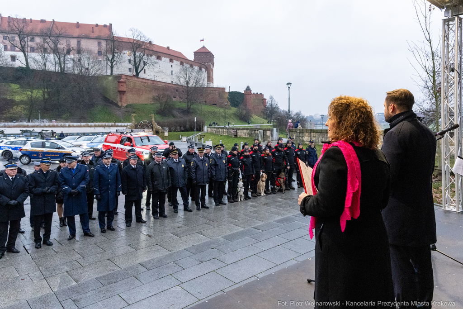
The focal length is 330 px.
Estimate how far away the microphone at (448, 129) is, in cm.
443.0
